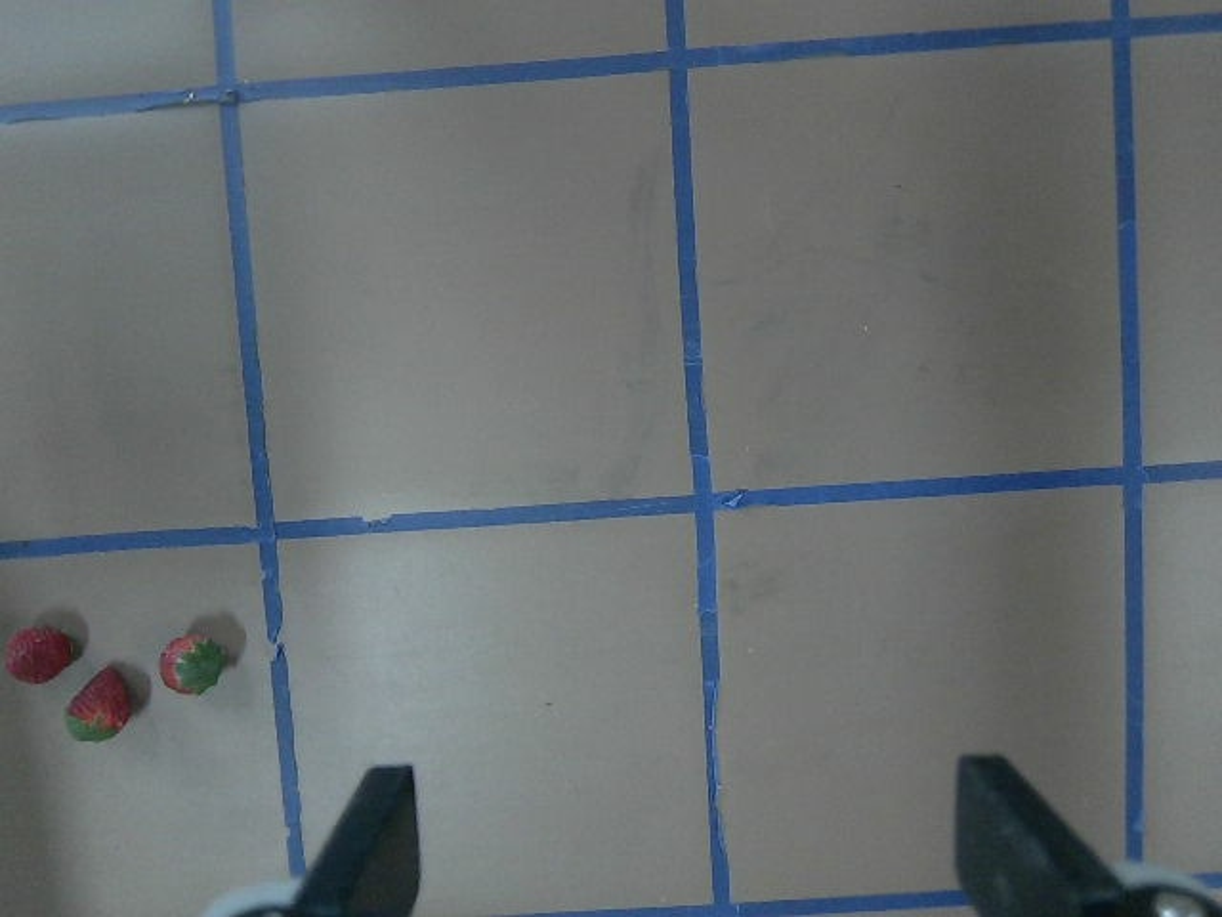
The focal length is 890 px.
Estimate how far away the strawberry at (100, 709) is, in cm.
48.5
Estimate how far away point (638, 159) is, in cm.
47.1
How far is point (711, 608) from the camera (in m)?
0.49
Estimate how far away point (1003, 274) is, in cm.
47.3
